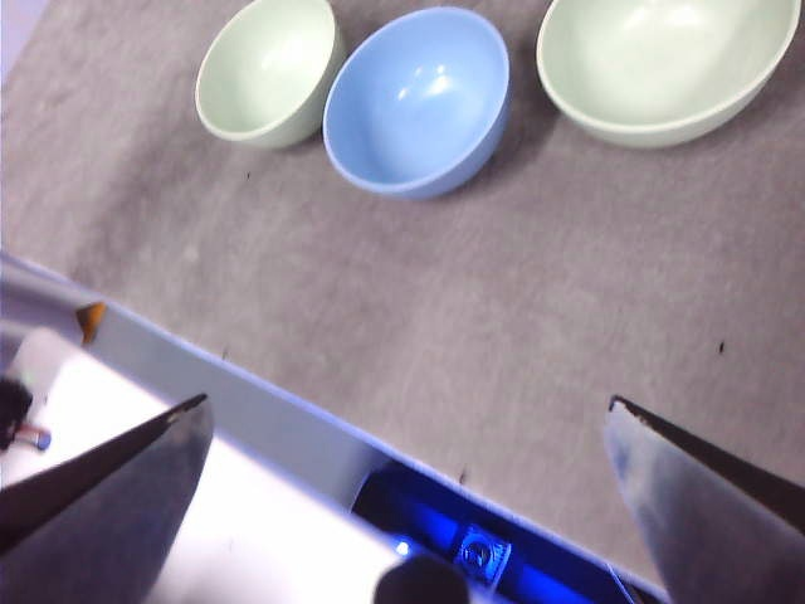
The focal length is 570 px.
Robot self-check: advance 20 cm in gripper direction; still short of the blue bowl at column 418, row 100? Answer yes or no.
yes

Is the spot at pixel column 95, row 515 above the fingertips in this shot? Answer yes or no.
no

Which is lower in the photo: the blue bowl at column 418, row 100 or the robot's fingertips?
the robot's fingertips

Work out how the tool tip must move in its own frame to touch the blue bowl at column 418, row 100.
right: 0.5 cm, then up: 5.8 cm, then forward: 34.8 cm

